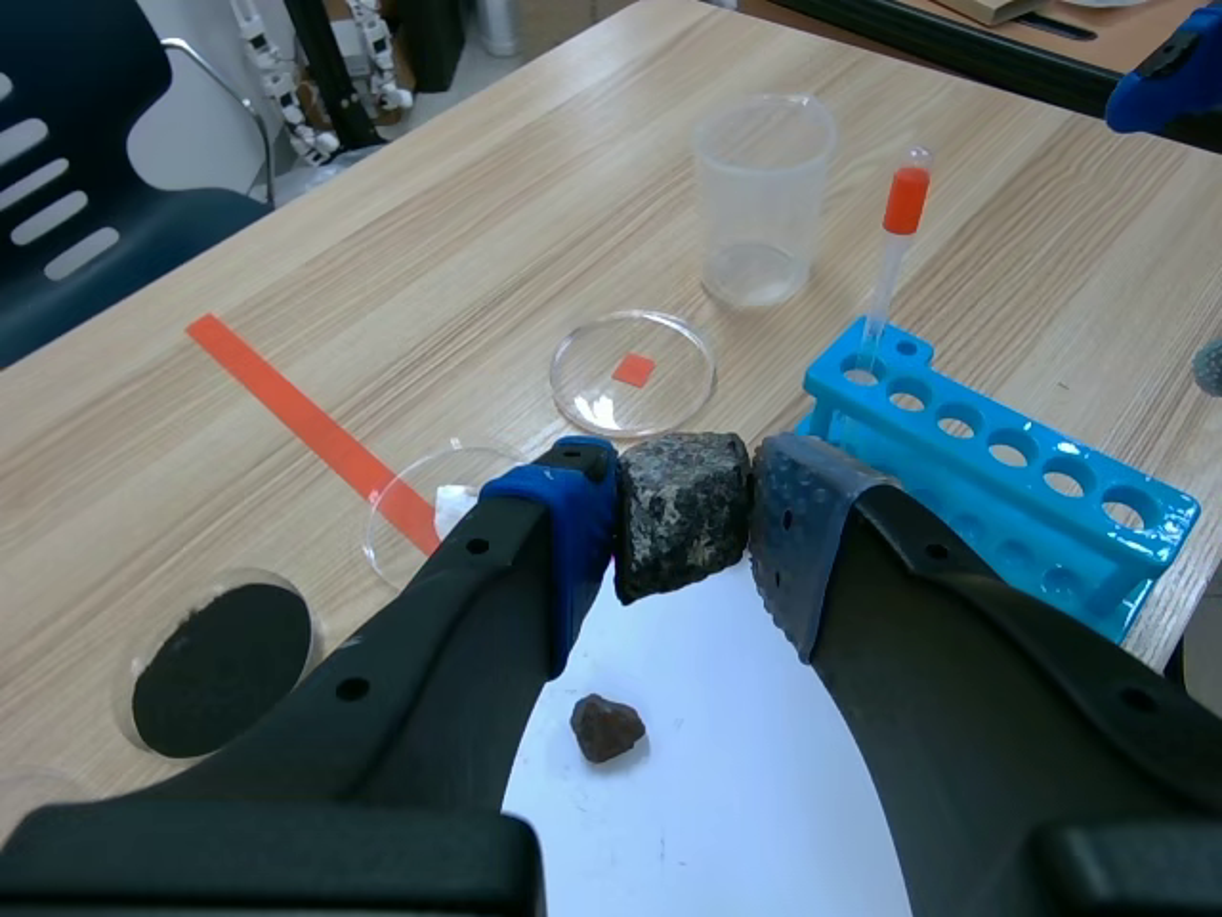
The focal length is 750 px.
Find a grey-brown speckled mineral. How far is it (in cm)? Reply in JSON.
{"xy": [684, 482], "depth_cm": 13.5}
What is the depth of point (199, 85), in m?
1.45
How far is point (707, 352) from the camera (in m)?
0.43
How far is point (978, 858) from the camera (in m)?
0.09
